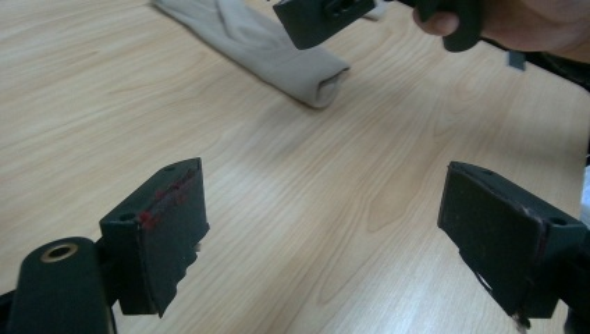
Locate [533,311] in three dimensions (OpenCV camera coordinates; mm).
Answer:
(54, 33, 68)

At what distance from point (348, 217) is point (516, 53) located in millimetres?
374

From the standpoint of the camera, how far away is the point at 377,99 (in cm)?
29.6

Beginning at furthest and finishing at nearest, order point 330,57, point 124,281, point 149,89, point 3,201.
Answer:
point 330,57, point 149,89, point 3,201, point 124,281

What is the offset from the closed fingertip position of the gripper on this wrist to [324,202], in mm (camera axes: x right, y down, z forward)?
(11, 17, 98)

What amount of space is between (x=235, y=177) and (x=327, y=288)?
9.6 centimetres

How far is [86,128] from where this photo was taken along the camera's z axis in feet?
0.718

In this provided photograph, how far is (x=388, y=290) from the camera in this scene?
0.591ft

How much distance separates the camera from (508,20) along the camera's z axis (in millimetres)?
179

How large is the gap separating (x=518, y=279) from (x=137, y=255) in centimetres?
8.6

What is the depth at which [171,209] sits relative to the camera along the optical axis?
7.5cm

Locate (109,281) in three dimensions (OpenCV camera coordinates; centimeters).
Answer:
(-3.9, 2.4, 6.3)

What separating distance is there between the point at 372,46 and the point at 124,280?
0.361 m

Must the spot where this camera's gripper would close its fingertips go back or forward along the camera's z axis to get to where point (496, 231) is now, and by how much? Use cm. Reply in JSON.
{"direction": "back", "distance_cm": 3.8}

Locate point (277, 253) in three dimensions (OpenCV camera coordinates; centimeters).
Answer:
(-1.1, 5.3, 18.4)

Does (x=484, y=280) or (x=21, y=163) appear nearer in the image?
(x=484, y=280)

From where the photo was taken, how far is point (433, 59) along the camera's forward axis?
1.188 feet

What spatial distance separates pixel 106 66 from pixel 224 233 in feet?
0.641

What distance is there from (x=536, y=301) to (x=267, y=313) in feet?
0.416

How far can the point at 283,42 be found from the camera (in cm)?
31.4

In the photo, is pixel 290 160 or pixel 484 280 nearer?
pixel 484 280

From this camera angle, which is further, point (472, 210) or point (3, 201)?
point (3, 201)

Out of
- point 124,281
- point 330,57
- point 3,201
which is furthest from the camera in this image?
point 330,57

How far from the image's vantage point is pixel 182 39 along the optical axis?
30.7cm

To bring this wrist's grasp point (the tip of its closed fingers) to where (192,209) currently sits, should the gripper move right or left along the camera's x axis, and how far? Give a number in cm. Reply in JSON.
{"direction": "left", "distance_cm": 3.9}

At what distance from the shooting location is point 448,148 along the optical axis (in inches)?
10.55

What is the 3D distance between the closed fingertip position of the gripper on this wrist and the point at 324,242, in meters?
0.090
